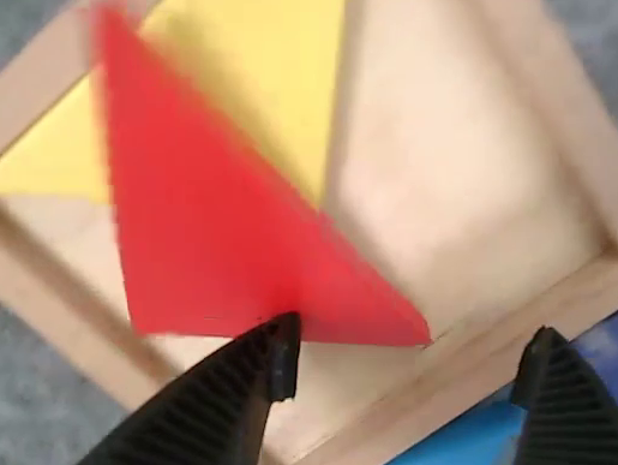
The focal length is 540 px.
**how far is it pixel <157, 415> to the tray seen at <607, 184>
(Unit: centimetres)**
10.1 cm

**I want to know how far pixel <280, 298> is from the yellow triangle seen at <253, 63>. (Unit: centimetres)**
5.1 cm

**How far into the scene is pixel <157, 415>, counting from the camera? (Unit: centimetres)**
9.3 cm

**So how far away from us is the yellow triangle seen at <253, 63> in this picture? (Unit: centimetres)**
10.6 cm

